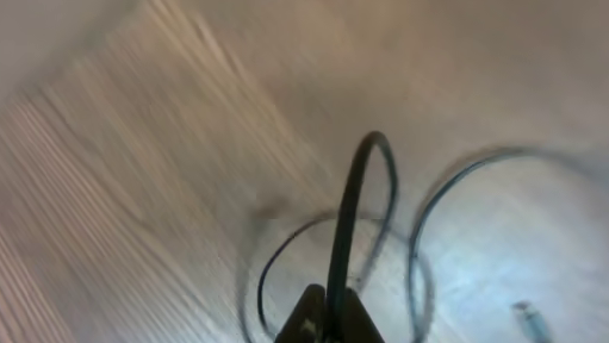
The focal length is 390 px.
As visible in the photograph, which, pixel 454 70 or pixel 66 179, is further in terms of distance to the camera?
pixel 66 179

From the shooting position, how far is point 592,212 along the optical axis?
0.320 m

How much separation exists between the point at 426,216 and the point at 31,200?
38.4 cm

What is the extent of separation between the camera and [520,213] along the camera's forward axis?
12.97 inches

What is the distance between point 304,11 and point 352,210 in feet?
0.661

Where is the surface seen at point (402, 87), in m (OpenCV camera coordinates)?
(0.093, -0.079, 0.359)

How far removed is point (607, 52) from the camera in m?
0.333

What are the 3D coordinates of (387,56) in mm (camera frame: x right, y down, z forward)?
(80, -110, 364)

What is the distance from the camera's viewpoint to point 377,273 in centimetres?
34.2

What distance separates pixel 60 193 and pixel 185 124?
14.2 cm

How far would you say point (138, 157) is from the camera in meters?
0.390

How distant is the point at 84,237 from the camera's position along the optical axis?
0.389 metres

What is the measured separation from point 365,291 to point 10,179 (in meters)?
0.368

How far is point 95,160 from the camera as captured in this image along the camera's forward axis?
1.300 feet

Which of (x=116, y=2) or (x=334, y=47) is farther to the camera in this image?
(x=116, y=2)

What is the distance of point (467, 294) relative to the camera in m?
0.328

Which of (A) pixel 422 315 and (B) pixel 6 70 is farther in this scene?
(B) pixel 6 70

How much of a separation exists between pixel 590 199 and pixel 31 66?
21.27 inches

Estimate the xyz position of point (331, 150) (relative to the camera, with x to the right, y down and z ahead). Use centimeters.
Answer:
(2.6, -2.0, 36.2)

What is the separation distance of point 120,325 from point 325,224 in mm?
214

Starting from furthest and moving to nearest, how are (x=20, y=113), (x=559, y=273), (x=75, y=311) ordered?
1. (x=20, y=113)
2. (x=75, y=311)
3. (x=559, y=273)

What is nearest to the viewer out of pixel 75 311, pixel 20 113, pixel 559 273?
pixel 559 273

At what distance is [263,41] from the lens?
0.385 meters
